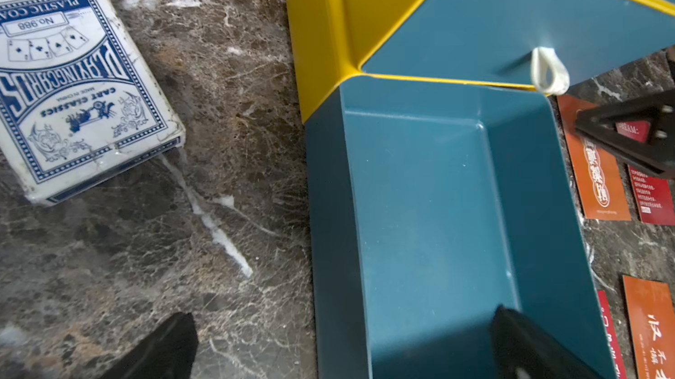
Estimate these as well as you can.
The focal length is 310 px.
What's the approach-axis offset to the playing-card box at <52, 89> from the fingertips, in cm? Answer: about 7.5 centimeters
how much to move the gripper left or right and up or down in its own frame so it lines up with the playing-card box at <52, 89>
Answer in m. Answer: left: 0.132 meters / up: 0.048 meters
